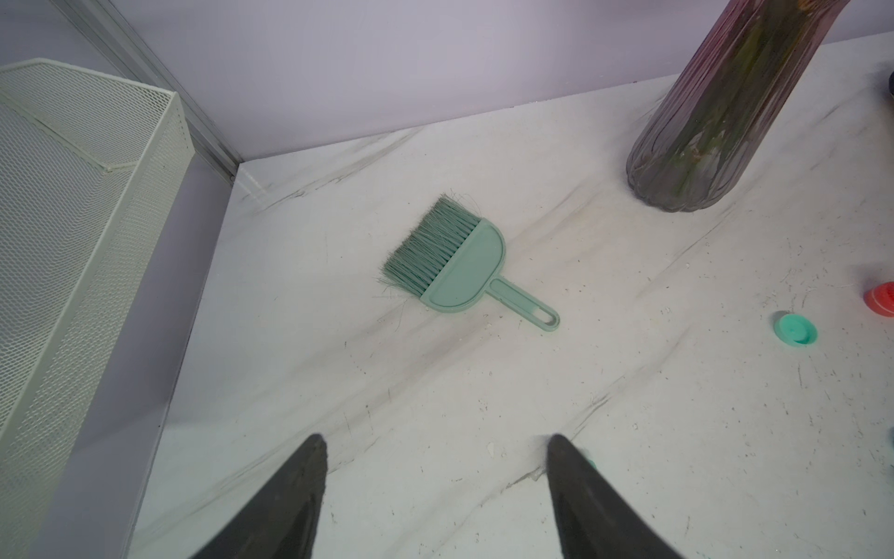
my fingertips and the green brush at pixel (454, 271), less than 200 millimetres apart? Yes or no?

No.

